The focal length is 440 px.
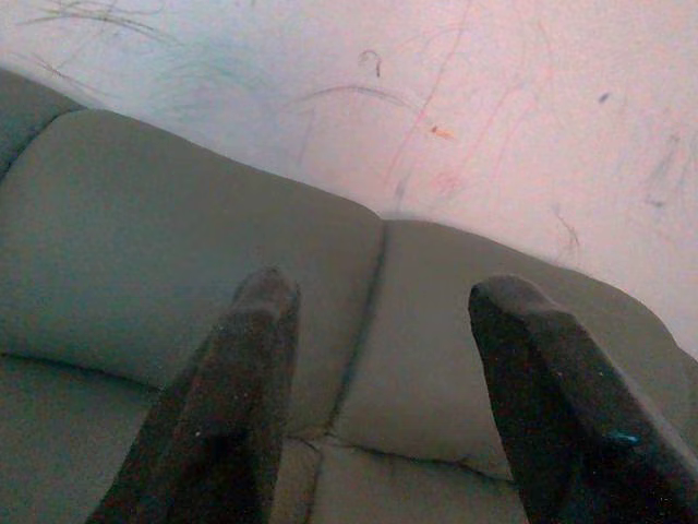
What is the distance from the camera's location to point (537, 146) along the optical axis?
0.690 m

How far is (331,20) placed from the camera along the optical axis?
0.646 m

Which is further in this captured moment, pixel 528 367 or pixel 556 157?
pixel 556 157

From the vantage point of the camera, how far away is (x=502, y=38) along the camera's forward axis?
658 millimetres

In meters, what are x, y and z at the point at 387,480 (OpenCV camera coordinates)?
(0.053, 0.289, 0.560)

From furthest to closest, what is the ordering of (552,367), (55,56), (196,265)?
(55,56), (196,265), (552,367)

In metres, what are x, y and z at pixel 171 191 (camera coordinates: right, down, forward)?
(-0.215, -0.080, 0.538)

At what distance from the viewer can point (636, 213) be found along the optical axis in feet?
2.349

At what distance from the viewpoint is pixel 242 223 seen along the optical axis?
0.545 meters

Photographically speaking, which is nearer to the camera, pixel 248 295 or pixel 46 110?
pixel 248 295

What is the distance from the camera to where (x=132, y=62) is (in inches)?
25.48

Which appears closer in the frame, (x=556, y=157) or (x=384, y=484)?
(x=384, y=484)

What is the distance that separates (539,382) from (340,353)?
504 millimetres

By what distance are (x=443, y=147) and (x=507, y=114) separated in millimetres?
113

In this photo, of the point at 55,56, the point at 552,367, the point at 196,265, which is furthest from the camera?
the point at 55,56

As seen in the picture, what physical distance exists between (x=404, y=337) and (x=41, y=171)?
486mm

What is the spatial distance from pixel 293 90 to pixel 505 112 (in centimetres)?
33.0

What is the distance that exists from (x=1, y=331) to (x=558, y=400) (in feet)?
2.002

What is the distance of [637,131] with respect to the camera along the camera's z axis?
27.23 inches

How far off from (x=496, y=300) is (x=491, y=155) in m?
0.659

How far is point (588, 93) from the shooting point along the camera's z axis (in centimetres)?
67.8

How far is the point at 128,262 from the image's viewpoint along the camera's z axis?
50.7cm

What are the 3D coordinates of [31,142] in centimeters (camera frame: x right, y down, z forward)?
(-38.3, -13.8, 52.9)
